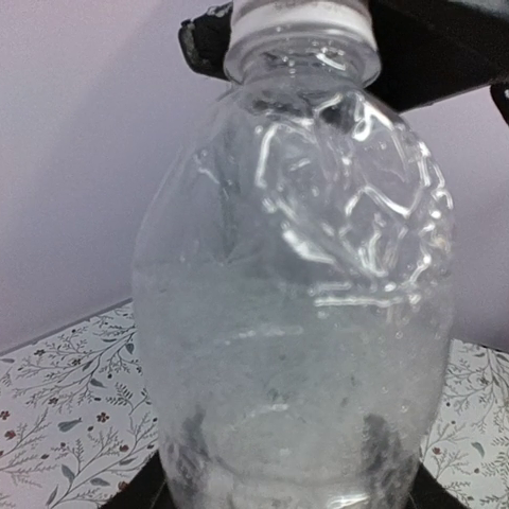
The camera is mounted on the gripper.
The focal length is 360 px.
The horizontal and vertical correction to target the bottle is 0.1 inches to the right and 2.3 inches up.
